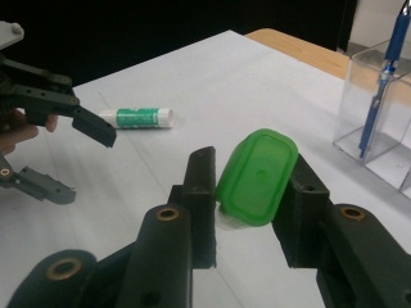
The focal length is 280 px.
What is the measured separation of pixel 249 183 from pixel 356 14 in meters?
1.90

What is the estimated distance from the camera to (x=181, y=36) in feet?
3.63

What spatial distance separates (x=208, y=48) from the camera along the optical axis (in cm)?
52.7

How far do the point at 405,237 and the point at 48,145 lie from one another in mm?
405

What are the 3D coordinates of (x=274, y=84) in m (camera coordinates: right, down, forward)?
(0.102, -0.103, 0.407)

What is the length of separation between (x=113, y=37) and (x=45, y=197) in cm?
83.7

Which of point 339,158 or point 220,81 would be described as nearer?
point 339,158

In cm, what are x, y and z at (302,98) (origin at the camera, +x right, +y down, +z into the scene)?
(13.1, -7.6, 37.1)

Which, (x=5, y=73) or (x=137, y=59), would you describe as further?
(x=137, y=59)

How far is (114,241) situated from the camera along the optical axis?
0.26 meters

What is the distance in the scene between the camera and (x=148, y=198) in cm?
28.7

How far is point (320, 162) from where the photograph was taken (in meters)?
0.28

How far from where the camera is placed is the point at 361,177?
0.26m

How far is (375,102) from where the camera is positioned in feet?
0.74

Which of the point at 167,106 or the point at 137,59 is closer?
the point at 167,106

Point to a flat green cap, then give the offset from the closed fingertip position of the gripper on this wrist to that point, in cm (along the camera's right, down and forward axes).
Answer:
(257, 176), offset (0.1, 0.0, -3.3)

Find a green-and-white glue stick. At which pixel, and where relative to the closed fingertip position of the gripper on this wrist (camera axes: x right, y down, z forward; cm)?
(139,117), offset (-9.7, -5.2, 24.3)

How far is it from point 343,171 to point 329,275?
0.23 metres

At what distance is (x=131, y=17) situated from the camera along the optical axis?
93.0 cm
